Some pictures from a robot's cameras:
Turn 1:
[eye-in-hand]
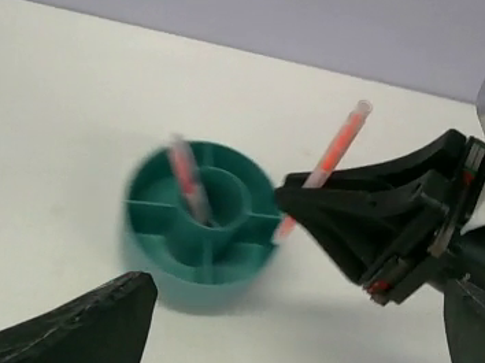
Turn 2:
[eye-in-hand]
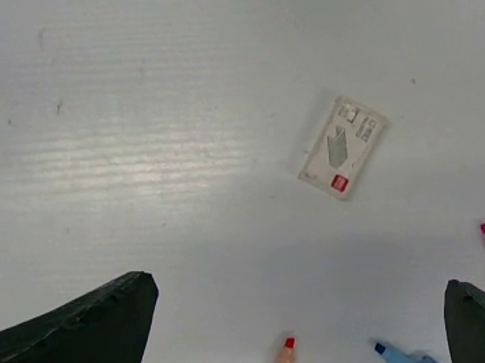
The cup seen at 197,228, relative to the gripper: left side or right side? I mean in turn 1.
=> left
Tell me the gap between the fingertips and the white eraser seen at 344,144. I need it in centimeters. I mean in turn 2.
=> 17.5
